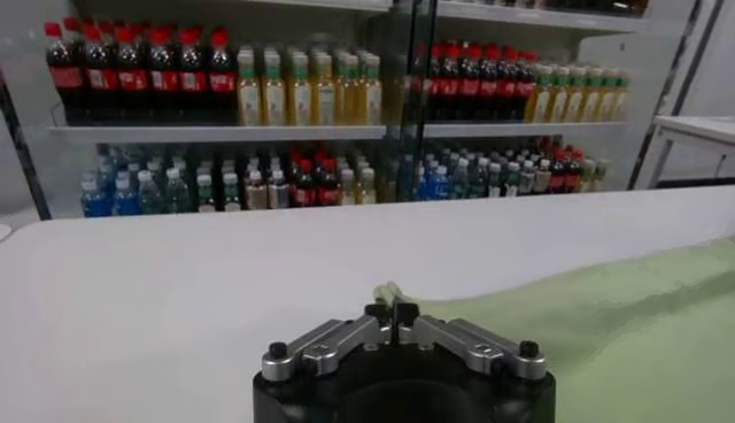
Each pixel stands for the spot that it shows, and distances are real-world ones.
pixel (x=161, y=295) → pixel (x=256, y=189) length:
87.0 centimetres
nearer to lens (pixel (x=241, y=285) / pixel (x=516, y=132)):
pixel (x=241, y=285)
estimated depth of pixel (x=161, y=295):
30.7 centimetres
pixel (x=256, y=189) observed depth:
114.7 centimetres
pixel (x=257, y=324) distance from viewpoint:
28.8 centimetres
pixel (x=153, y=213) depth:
109.1 centimetres
